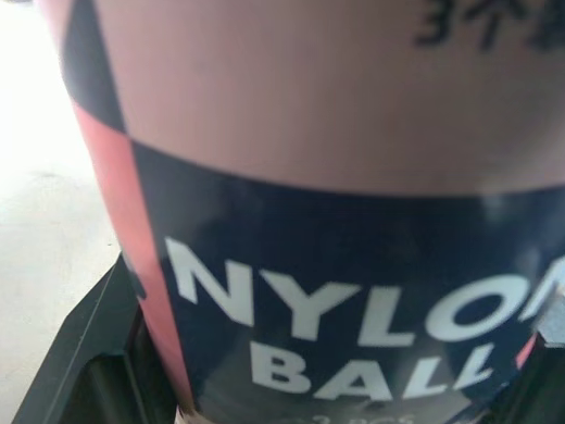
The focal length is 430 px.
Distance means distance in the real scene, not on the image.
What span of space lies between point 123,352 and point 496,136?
52 mm

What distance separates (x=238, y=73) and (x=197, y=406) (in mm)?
48

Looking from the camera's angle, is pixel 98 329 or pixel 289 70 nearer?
pixel 289 70

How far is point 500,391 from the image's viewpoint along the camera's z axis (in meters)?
0.062

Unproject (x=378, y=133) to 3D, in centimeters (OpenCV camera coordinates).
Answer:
(0.9, -0.7, 4.1)

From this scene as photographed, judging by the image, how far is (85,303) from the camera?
6.3 cm

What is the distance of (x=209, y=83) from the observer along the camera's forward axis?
40mm

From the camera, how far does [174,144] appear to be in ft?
0.147

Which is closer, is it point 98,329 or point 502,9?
point 502,9

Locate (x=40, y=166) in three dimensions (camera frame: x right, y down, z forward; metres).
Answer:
(-0.087, -0.016, 0.149)

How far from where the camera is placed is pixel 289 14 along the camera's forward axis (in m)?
0.036

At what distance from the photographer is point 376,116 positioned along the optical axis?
4.0 cm

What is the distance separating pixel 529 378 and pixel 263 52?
5.9 centimetres

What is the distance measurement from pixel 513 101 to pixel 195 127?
0.100ft

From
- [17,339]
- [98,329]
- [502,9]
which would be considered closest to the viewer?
[502,9]

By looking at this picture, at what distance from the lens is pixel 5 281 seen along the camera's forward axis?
112 mm

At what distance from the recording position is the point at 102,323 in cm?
6.0

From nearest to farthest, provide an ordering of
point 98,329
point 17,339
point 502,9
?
point 502,9
point 98,329
point 17,339

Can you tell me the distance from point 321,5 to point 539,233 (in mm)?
35

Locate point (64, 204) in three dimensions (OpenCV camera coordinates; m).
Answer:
(-0.071, -0.002, 0.136)

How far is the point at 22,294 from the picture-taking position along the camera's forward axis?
110 millimetres

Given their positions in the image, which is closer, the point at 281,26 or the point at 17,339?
the point at 281,26
